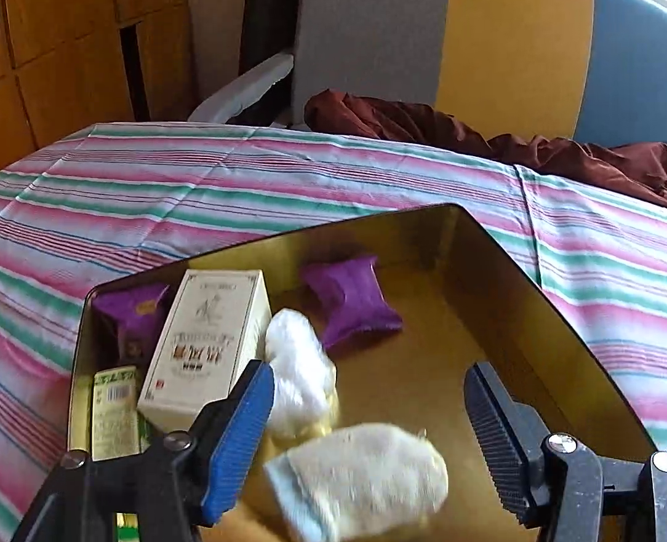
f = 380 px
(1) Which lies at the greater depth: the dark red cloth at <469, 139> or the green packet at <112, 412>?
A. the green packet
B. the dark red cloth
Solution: B. the dark red cloth
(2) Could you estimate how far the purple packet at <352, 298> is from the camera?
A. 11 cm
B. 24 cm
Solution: B. 24 cm
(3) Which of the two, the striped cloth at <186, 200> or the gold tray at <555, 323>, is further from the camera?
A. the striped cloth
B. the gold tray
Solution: A. the striped cloth
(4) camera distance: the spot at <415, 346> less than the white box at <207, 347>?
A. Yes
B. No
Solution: B. No
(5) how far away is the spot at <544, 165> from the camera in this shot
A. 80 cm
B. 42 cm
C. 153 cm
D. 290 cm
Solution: B. 42 cm
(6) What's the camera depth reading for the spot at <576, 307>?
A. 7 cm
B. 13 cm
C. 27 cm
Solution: C. 27 cm
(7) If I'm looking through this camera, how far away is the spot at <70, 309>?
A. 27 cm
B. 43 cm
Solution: A. 27 cm
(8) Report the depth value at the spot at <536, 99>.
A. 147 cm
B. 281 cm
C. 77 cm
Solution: C. 77 cm
